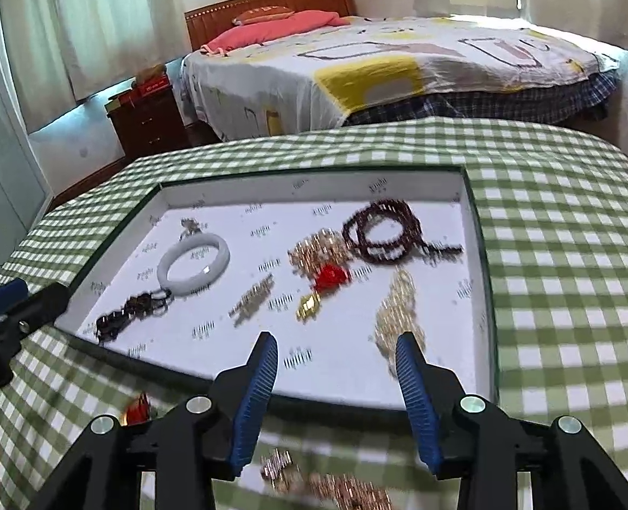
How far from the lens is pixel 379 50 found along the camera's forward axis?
647 millimetres

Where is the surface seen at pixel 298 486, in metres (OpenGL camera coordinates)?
(-0.010, -0.116, -0.139)

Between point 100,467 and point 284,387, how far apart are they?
14.0 centimetres

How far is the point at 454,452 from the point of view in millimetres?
61

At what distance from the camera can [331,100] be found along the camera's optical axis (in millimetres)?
516

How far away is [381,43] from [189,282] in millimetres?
824

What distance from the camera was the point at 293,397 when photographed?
141 mm

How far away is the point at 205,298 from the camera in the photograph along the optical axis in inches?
9.93

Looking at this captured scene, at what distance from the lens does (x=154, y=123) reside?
1.89 m

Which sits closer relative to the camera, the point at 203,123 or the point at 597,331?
the point at 597,331

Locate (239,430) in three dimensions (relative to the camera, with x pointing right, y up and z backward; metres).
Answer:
(-0.019, -0.042, -0.072)

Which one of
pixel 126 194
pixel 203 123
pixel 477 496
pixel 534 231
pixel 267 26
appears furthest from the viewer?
pixel 203 123

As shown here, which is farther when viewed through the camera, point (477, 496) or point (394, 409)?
point (394, 409)

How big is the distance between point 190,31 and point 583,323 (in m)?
2.62

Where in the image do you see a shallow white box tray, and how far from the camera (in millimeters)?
(473,256), 209 millimeters

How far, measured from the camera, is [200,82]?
148.0 centimetres

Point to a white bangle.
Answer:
[195, 264]

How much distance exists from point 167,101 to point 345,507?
2.26m

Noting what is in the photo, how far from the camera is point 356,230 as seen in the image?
10.32 inches
